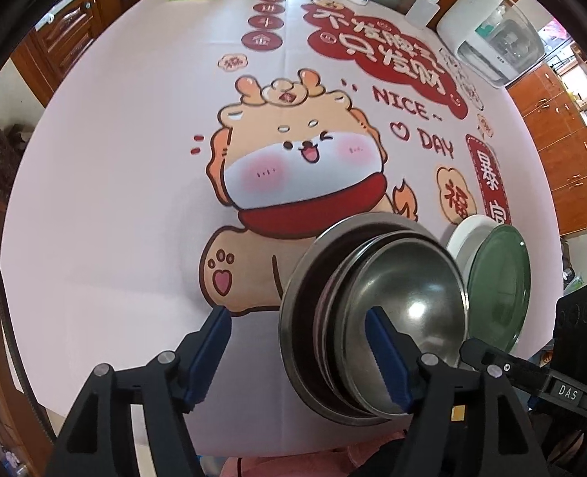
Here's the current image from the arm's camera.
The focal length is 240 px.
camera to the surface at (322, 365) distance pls 0.117 meters
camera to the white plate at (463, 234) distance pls 0.218 meters
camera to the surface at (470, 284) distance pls 0.185 meters
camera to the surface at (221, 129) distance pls 0.203 meters
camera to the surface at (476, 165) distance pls 0.285 meters
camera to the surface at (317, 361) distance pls 0.122 meters
